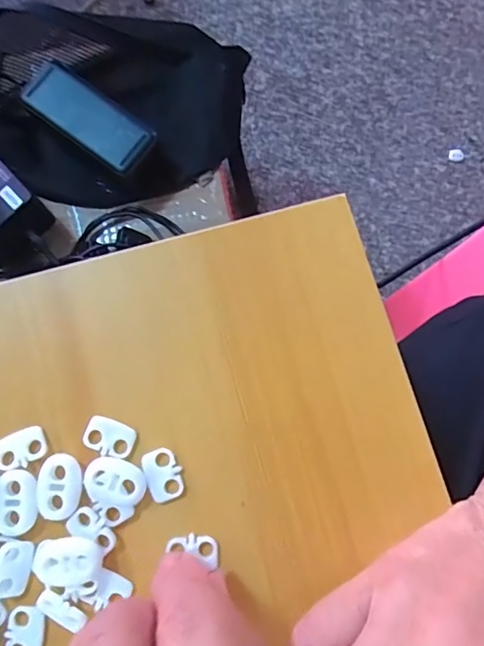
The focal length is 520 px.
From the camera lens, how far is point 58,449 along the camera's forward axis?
0.190m

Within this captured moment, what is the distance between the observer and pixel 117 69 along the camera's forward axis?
513 mm

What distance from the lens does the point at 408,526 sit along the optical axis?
7.43 inches

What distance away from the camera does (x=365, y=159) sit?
2.643 ft

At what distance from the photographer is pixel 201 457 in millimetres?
192

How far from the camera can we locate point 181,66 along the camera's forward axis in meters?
0.527

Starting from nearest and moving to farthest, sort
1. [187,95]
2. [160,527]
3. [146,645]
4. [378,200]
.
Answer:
1. [146,645]
2. [160,527]
3. [187,95]
4. [378,200]

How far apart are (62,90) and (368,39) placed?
58.7 centimetres

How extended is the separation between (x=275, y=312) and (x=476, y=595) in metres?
0.113

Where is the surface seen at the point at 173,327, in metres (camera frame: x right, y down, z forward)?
(-0.027, 0.002, 0.203)

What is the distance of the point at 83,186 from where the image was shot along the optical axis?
0.529 meters

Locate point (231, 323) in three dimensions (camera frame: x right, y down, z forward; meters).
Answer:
(-0.004, 0.000, 0.204)

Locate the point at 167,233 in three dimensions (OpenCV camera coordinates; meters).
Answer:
(-0.074, -0.088, 0.506)

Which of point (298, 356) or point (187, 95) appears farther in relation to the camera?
point (187, 95)

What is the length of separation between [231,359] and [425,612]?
0.103 metres

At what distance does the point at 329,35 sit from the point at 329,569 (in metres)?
0.886

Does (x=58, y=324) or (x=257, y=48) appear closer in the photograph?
(x=58, y=324)

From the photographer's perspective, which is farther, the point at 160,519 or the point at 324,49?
the point at 324,49

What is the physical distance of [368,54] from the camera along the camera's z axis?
0.847 metres

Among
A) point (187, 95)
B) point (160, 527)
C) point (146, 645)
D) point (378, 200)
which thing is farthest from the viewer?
point (378, 200)

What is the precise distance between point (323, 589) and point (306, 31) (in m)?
0.895

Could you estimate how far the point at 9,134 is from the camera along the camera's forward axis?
0.514 metres

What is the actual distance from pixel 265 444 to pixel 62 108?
419mm
